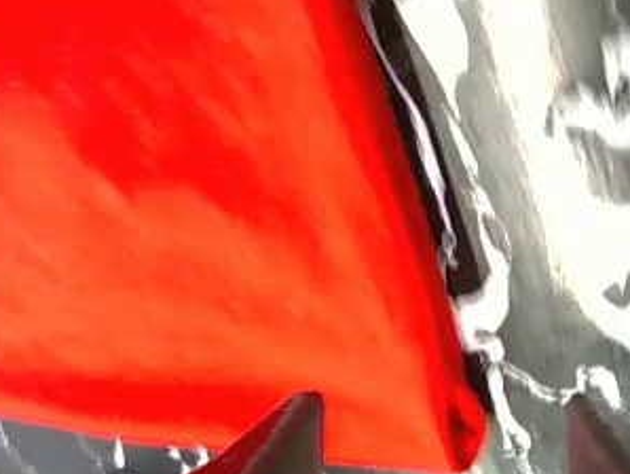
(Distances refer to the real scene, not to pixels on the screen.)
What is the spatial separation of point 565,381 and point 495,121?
72 mm

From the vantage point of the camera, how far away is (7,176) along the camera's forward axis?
242 mm

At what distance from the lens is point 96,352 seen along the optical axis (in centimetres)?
27.3

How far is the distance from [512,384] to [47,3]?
0.484ft

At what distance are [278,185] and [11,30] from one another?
0.07 metres

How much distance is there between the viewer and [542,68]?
0.17m

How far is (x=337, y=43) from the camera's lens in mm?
182

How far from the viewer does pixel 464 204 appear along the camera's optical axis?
0.651ft

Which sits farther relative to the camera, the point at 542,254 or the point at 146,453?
the point at 146,453

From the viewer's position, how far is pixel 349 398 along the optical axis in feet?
0.74

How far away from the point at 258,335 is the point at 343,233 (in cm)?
4.8

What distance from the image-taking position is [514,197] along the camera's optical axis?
19.0 cm

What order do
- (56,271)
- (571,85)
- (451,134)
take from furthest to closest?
1. (56,271)
2. (451,134)
3. (571,85)

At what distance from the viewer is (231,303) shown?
0.23 meters

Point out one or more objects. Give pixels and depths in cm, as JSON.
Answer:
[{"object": "red t-shirt", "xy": [87, 108], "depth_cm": 21.7}]

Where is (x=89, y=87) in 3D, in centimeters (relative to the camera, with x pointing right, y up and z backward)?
(-5.3, 3.5, -21.4)

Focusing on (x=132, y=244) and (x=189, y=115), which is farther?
(x=132, y=244)

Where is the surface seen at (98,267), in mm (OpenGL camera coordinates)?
(-60, -9, -245)
